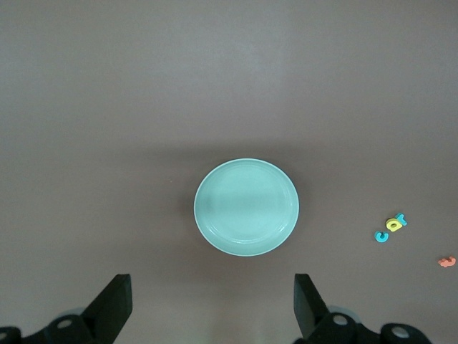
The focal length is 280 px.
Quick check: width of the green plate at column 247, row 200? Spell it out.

Twenty centimetres.

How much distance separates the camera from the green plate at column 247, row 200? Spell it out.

Fifty-four centimetres.

